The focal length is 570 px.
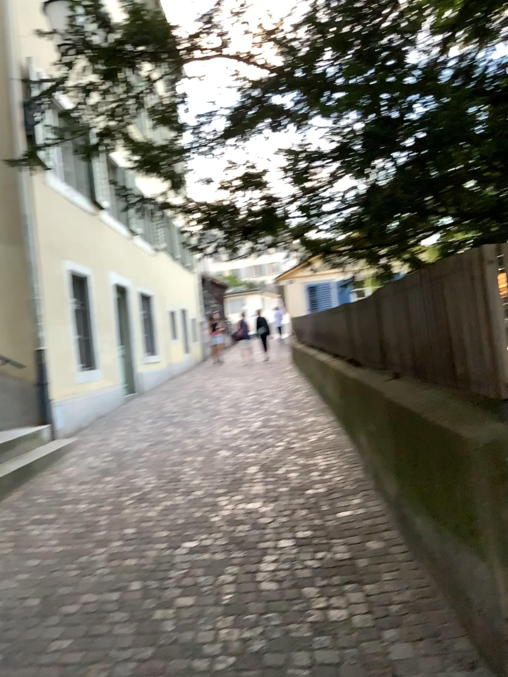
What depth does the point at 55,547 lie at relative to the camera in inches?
143

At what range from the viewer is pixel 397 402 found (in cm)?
301

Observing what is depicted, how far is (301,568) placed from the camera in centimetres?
312

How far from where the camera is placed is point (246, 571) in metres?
3.15

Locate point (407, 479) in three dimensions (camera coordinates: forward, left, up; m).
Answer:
(2.90, -0.79, -0.76)

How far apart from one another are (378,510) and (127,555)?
163cm

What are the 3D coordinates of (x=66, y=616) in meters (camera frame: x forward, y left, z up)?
(2.78, 0.92, -1.40)

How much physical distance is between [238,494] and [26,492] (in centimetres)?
178

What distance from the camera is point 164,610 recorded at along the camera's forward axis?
9.16 feet

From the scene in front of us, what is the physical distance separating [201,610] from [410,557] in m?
1.12

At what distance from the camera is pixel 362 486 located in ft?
13.9

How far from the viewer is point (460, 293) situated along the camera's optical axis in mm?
2545

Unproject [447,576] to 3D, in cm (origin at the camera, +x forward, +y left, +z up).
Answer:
(239, -82, -104)

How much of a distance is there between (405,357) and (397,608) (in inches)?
51.2

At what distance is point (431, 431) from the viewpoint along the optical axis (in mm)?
2475

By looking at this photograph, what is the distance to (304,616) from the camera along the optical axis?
2654mm

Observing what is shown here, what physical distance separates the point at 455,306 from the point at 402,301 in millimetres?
509
